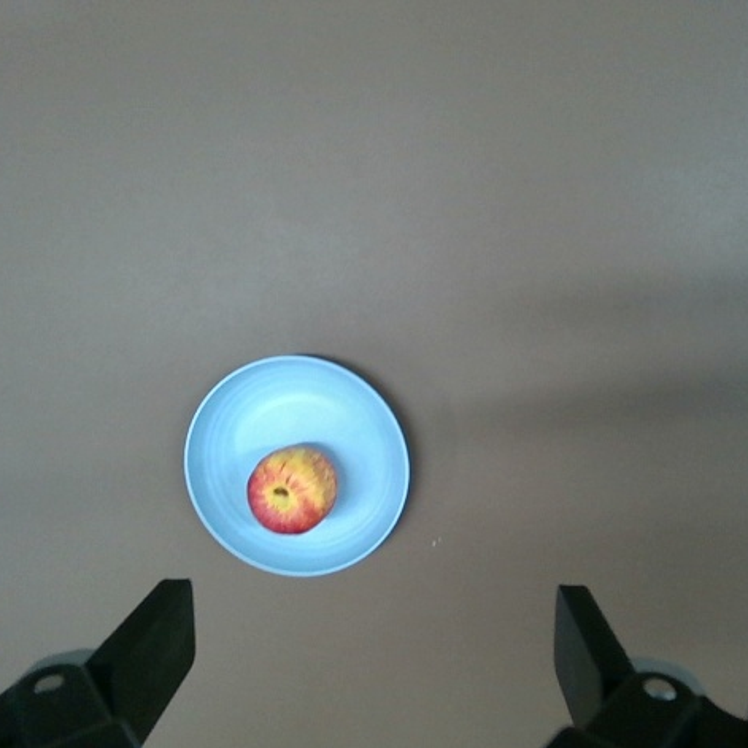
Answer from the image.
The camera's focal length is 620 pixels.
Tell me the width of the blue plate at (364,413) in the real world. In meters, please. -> About 0.200 meters
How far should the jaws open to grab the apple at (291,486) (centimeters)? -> About 7.4 centimeters
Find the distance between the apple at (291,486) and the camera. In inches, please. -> About 19.6 inches
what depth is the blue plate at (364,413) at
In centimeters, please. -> About 54.2 centimeters
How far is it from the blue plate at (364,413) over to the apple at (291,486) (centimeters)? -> About 9.1 centimeters
